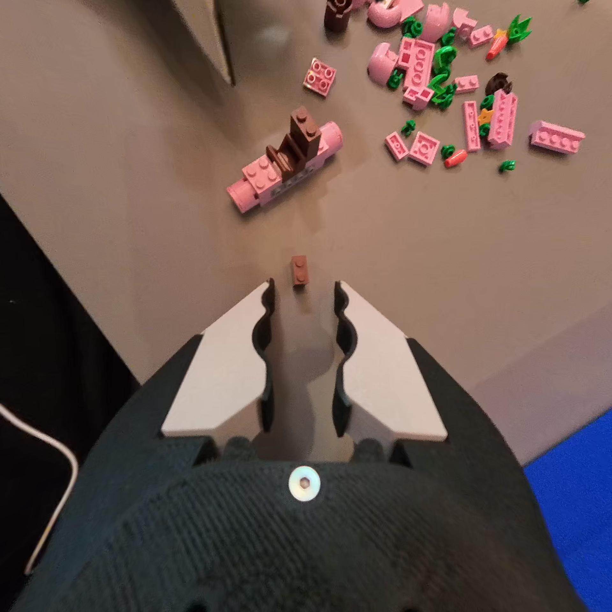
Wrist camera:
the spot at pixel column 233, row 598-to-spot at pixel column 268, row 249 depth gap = 124 millimetres
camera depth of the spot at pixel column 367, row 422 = 68 millimetres
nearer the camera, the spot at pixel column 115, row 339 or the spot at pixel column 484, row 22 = The spot at pixel column 115, row 339
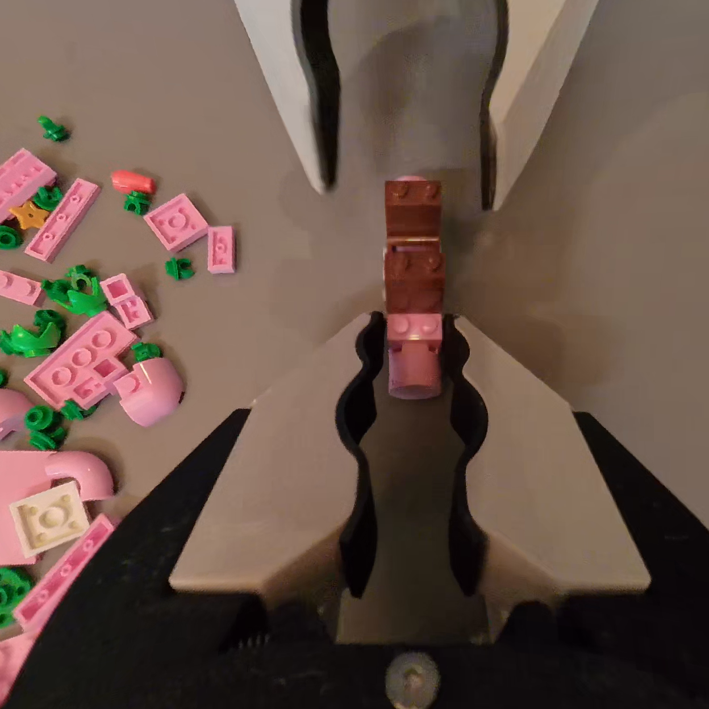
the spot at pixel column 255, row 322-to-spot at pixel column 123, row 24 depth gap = 39 millimetres
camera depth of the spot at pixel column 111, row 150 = 186 millimetres
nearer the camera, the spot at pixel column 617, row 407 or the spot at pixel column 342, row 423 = The spot at pixel column 342, row 423
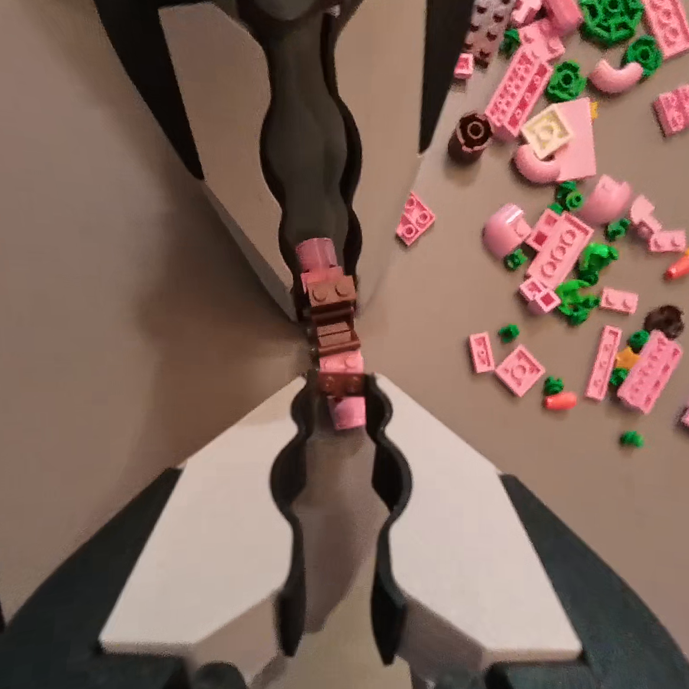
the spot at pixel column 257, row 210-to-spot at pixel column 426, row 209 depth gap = 47 millimetres
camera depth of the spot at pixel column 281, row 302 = 193 millimetres
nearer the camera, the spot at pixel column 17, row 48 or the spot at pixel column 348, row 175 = The spot at pixel column 348, row 175
